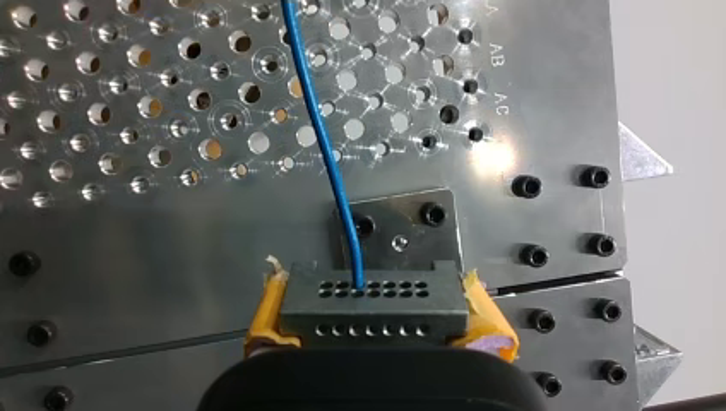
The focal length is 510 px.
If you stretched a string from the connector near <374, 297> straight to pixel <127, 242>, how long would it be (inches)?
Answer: 5.3 inches
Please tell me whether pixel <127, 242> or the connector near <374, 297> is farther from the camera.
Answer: pixel <127, 242>
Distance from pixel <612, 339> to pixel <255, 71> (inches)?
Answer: 7.6 inches
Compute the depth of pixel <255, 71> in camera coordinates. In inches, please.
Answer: 8.2 inches
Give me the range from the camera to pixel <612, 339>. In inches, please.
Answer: 9.2 inches
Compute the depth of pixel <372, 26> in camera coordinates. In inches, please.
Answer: 8.2 inches
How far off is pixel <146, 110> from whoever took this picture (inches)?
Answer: 8.2 inches
